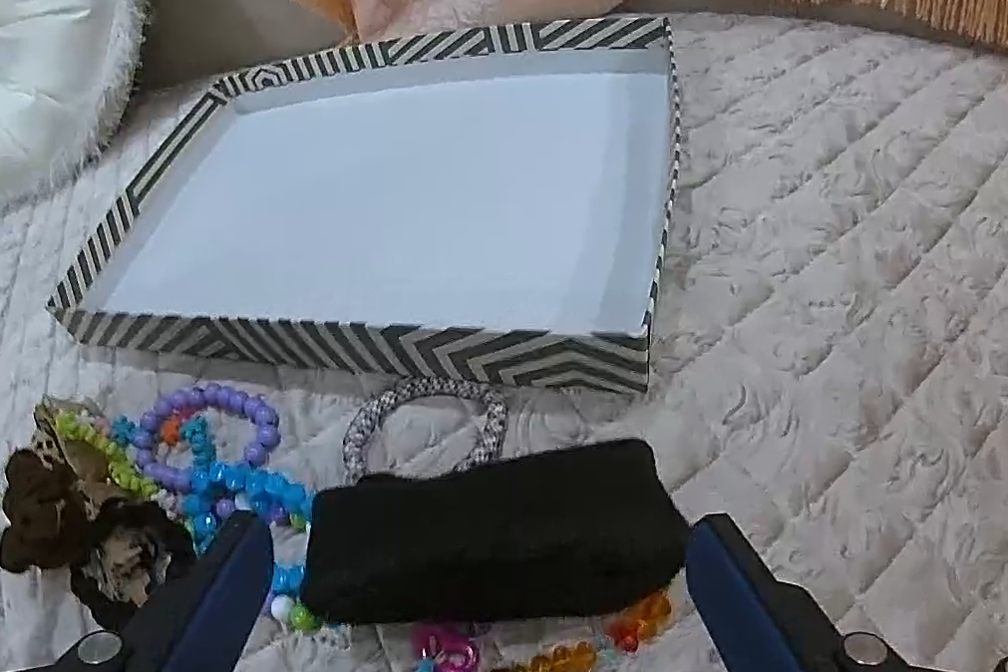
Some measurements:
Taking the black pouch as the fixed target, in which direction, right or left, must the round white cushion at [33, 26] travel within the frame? right
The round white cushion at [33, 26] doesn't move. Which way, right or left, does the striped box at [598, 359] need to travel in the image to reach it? left
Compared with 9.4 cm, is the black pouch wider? no
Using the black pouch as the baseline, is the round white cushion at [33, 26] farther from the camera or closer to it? farther
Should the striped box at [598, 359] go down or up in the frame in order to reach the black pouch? down
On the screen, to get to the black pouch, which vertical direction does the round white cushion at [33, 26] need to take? down
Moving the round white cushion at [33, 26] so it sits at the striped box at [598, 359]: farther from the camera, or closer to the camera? closer
